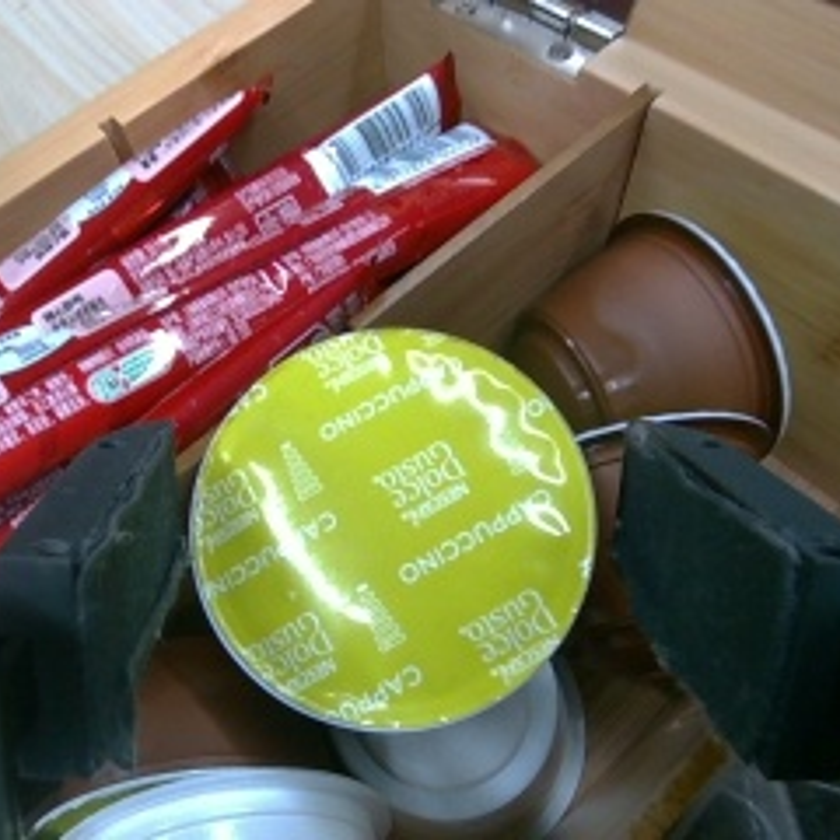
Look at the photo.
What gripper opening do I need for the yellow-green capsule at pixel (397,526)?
47 mm
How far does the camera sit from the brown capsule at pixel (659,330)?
129 mm
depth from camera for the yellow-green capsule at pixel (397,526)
98 mm
